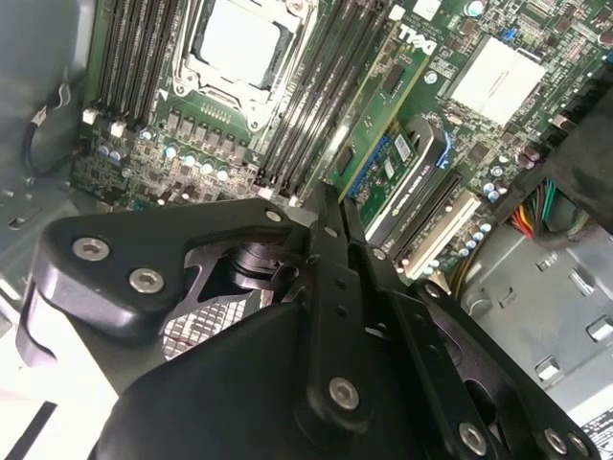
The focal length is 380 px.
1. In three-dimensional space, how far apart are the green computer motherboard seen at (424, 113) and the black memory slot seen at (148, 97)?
They're about 193 mm apart.
